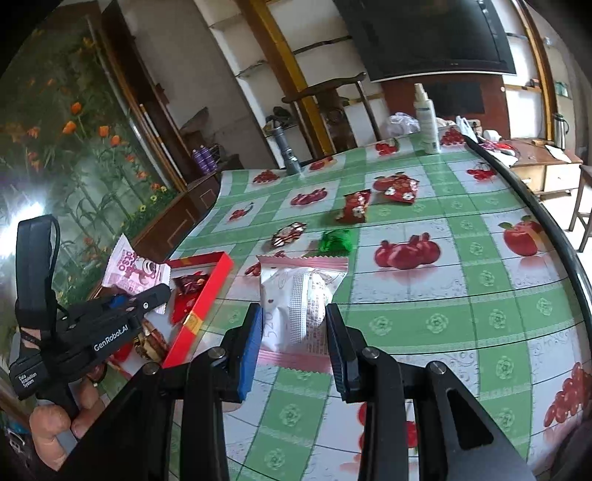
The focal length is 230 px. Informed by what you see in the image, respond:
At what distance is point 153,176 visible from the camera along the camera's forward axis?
127.6 centimetres

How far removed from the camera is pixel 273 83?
1269mm

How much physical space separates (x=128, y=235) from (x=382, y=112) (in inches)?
70.64

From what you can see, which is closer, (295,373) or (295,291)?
(295,291)

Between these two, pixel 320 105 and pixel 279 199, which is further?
pixel 320 105

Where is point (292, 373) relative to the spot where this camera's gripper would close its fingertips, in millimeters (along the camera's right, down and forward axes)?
(-2, 86, 76)

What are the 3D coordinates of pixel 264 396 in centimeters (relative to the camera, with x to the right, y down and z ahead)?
(-2.9, 14.6, 19.4)

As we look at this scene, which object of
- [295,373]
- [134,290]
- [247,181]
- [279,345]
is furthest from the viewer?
[247,181]

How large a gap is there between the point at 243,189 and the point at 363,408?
69.3 centimetres

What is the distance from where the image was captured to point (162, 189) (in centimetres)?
131.0

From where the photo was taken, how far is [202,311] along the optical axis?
0.316 m

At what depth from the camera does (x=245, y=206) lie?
0.609m

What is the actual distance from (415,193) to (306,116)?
1296 millimetres

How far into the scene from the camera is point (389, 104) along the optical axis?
4.031 feet

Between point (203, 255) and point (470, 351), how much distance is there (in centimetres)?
43.2

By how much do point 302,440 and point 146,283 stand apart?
201 millimetres

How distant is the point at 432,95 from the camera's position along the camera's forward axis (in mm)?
1072

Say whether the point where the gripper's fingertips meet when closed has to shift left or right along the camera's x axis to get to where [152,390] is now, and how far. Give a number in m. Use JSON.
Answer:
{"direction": "left", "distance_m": 0.046}

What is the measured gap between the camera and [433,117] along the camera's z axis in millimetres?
379

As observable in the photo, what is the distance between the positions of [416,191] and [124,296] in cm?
43.8

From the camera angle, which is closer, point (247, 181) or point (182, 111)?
point (247, 181)

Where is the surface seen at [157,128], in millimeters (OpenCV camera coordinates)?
(-1049, -941, 1351)

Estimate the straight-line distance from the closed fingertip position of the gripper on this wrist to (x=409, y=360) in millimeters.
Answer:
125

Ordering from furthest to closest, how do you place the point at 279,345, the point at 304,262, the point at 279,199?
1. the point at 279,199
2. the point at 304,262
3. the point at 279,345

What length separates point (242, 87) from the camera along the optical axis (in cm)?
122.8

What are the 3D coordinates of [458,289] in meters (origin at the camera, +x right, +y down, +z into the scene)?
(0.174, 0.041, 0.192)

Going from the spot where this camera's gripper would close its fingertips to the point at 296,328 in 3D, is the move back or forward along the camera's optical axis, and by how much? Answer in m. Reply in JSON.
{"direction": "back", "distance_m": 0.021}
